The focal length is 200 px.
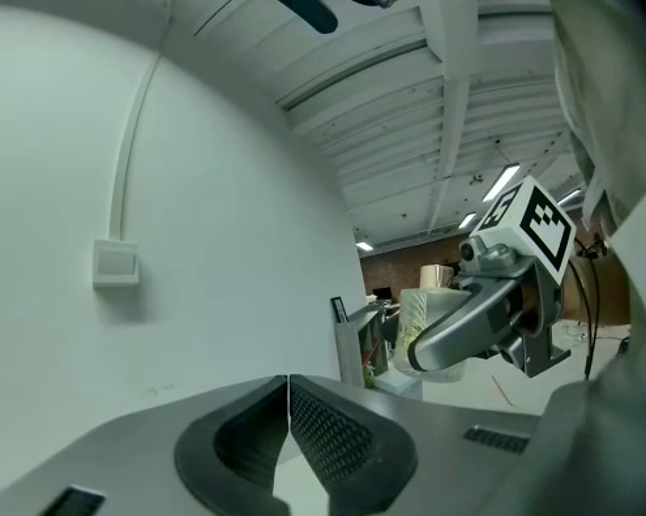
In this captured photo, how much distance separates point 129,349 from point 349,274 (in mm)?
1433

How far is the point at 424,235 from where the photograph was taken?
16.498 ft

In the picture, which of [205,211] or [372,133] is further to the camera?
[372,133]

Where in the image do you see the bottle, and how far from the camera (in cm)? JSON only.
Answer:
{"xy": [433, 310], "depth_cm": 14.2}

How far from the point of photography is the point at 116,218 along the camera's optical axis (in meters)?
0.272

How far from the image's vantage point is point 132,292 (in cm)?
27.6

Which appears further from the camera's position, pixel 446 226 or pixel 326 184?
pixel 446 226

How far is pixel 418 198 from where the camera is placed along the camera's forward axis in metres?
3.238

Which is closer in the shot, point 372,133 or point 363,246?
point 372,133

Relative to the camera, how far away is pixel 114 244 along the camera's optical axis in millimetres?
238

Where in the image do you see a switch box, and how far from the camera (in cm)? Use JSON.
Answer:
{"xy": [115, 266], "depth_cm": 23.2}

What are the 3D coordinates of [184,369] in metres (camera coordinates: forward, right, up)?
(0.324, -0.302, -0.244)

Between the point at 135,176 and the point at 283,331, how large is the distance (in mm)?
663

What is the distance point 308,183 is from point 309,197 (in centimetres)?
12.4

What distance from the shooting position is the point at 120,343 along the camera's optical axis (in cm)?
22.6

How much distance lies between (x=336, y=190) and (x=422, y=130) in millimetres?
1036

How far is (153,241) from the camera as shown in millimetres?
344

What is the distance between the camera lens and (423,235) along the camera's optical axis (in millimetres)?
5032

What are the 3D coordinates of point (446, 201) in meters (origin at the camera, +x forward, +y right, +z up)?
(3.489, 2.322, 1.091)
